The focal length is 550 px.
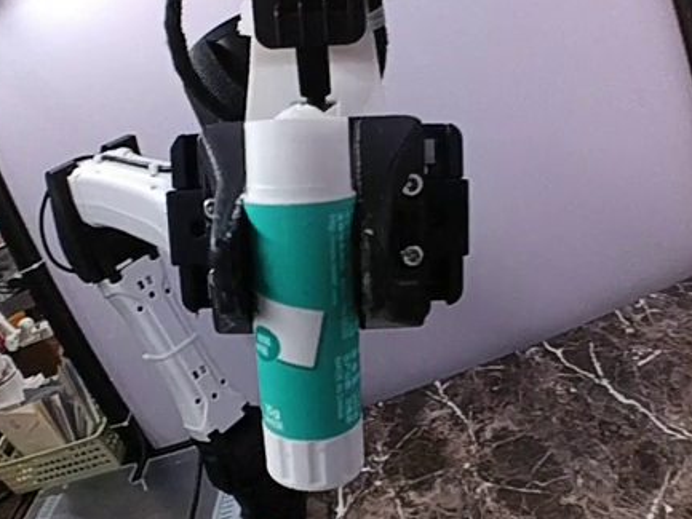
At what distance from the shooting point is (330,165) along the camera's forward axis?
103 mm

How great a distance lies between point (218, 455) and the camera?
1.758 ft

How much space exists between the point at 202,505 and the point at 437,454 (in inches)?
12.48

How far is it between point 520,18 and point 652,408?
0.50 meters

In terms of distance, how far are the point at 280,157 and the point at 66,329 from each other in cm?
76.2

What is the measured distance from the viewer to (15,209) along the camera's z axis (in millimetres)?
684

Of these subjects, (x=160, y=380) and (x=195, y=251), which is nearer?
(x=195, y=251)

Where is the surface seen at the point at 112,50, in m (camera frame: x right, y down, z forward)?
(-0.300, -0.272, 0.631)

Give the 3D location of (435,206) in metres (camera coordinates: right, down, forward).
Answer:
(0.029, -0.017, 0.179)

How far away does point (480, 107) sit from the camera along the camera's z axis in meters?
0.68

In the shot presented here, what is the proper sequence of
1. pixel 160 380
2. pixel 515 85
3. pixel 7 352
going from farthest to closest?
pixel 7 352, pixel 160 380, pixel 515 85

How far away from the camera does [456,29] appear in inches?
25.34

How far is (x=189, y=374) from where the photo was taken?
20.50 inches

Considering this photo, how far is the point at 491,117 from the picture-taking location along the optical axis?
0.68m

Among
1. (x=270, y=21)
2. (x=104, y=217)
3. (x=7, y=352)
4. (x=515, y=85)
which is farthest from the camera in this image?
(x=7, y=352)

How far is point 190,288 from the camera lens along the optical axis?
18.7 cm

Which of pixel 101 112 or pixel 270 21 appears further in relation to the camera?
pixel 101 112

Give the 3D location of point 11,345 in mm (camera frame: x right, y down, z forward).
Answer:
(-810, 204, 1149)

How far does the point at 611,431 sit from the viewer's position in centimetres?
51.9

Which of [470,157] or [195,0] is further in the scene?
[470,157]

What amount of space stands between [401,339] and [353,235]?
67.8 cm

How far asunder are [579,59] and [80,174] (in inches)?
24.34

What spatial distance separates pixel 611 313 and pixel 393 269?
26.15 inches
